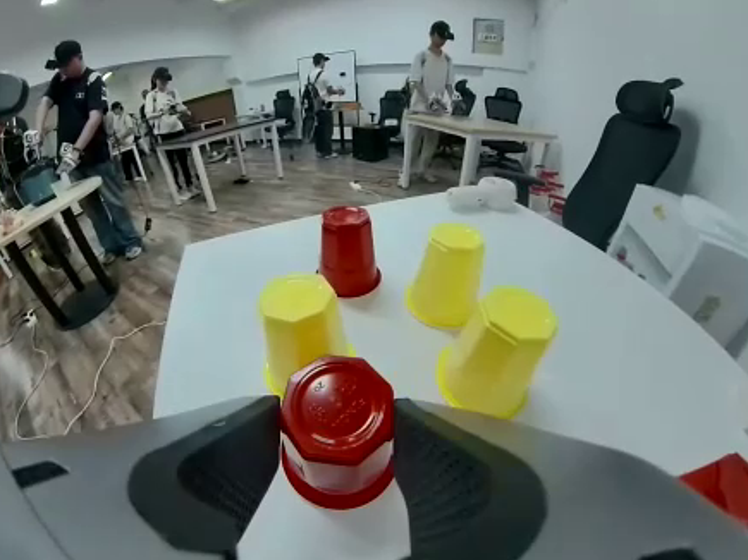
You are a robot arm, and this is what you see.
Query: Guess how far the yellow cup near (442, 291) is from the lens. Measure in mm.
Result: 212 millimetres.
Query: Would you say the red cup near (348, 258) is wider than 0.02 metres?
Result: Yes.
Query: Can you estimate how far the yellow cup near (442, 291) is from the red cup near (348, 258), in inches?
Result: 3.6 inches.
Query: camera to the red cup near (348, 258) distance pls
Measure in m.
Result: 0.246 metres.
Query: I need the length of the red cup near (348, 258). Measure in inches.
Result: 3.5 inches.
